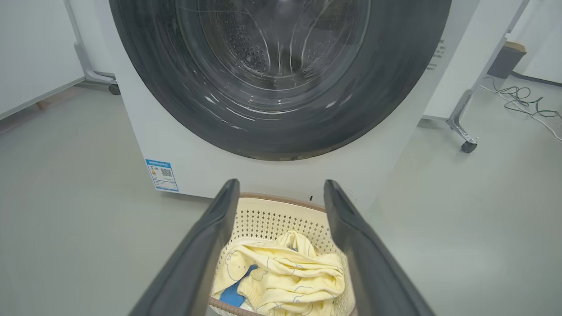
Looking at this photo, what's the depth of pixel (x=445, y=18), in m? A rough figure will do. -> Approx. 0.27m
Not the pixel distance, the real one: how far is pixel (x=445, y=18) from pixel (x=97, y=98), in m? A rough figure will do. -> Approx. 1.35m
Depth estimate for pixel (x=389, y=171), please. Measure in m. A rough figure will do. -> Approx. 0.49m
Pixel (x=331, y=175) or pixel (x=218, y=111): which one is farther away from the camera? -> Pixel (x=331, y=175)
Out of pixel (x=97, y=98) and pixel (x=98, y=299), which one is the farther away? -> Pixel (x=97, y=98)
